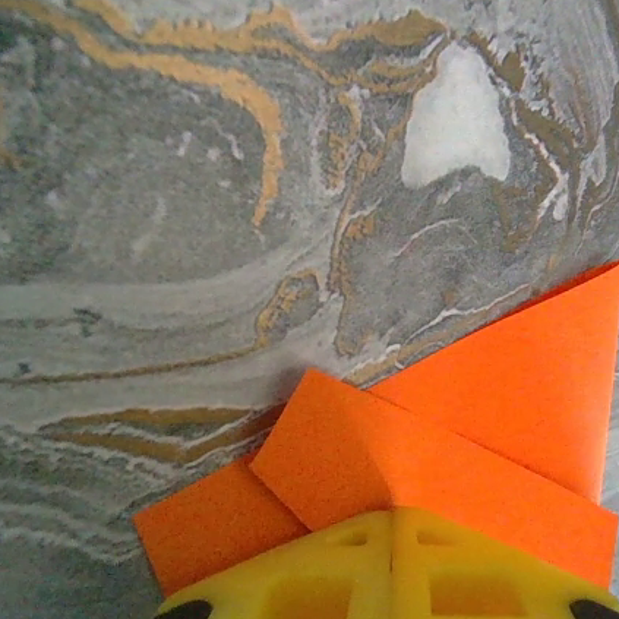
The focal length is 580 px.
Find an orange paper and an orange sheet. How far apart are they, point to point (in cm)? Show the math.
Orange paper: pixel (227, 517), depth ≈ 6.9 cm
Orange sheet: pixel (344, 454), depth ≈ 7.7 cm
Difference across the image ≈ 1.5 cm
Depth difference = 7.7 − 6.9 = 0.8 cm
Total distance = √(difference across the image² + depth difference²) = √(1.5² + 0.8²) = 1.7 cm
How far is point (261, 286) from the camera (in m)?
0.065
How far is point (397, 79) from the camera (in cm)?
6.8
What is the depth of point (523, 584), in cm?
6.7
